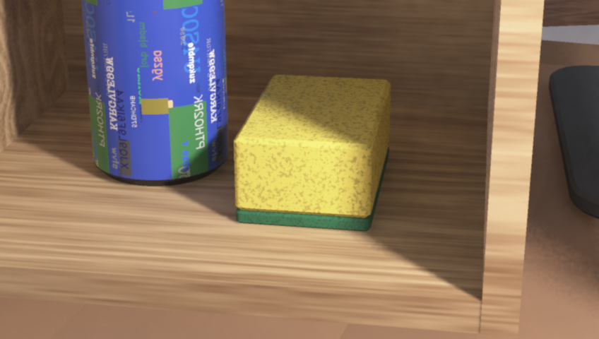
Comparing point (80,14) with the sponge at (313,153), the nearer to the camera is the sponge at (313,153).
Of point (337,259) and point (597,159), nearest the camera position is point (337,259).
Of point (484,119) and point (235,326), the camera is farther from point (484,119).
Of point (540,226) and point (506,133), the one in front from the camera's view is point (506,133).
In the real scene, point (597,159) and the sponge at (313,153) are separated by 17.4 cm, point to point.
